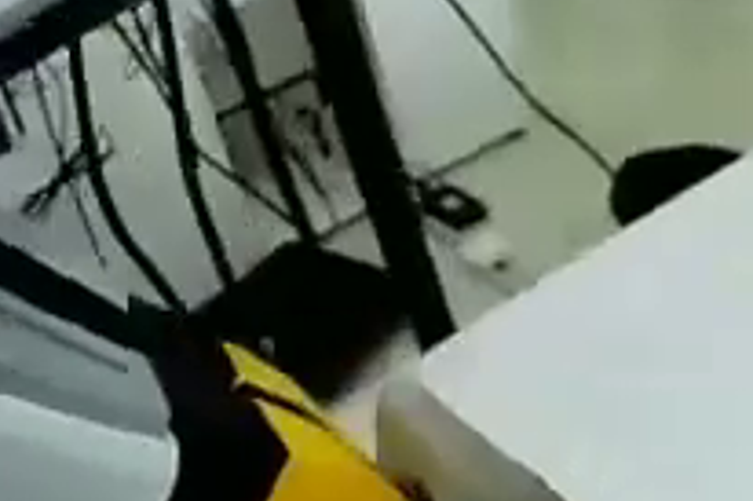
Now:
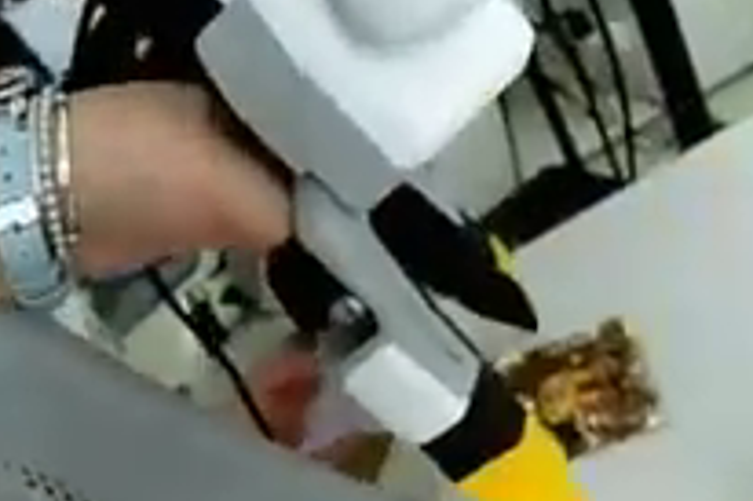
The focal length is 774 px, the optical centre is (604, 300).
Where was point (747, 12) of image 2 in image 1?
[507, 79]
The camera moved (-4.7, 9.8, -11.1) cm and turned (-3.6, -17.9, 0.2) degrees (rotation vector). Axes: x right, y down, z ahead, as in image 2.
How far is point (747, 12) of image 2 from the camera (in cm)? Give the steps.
In image 1: (507, 79)
Lens distortion: too large to triangulate
Estimated depth ≈ 209.2 cm
